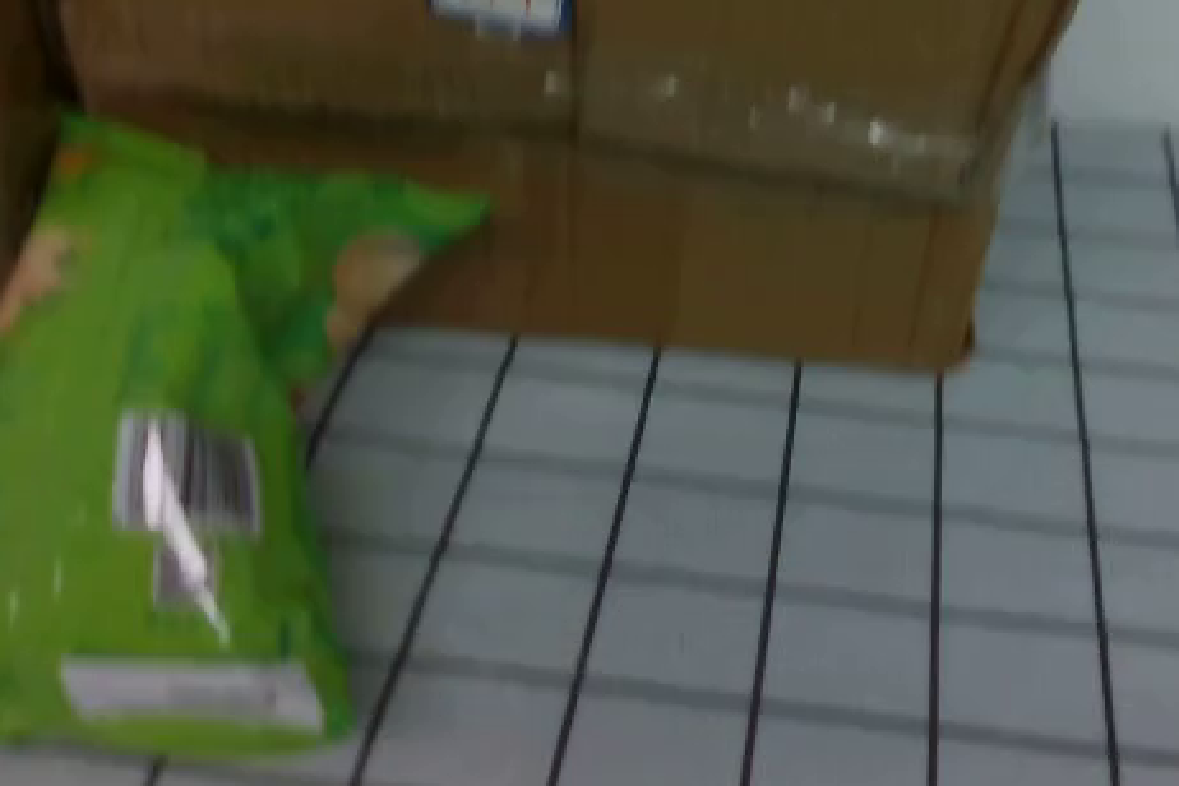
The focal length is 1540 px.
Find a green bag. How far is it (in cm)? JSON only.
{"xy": [172, 440], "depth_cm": 37.4}
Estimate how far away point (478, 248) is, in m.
0.482
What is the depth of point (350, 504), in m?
0.461
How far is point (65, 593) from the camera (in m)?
0.357
